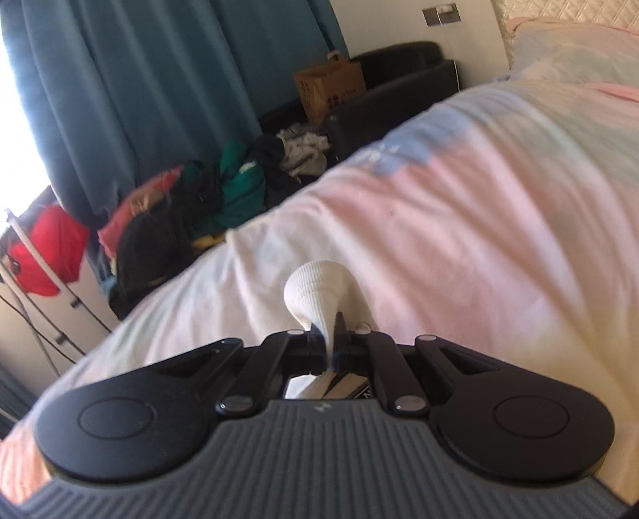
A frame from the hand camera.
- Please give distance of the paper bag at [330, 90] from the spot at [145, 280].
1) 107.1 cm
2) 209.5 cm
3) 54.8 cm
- 1)
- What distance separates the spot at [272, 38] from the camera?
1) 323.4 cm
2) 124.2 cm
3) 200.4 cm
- 2)
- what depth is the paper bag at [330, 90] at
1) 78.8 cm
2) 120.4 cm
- 2)
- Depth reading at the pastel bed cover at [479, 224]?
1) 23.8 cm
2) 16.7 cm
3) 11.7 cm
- 1)
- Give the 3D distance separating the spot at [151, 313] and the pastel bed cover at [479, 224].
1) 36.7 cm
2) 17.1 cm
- 1)
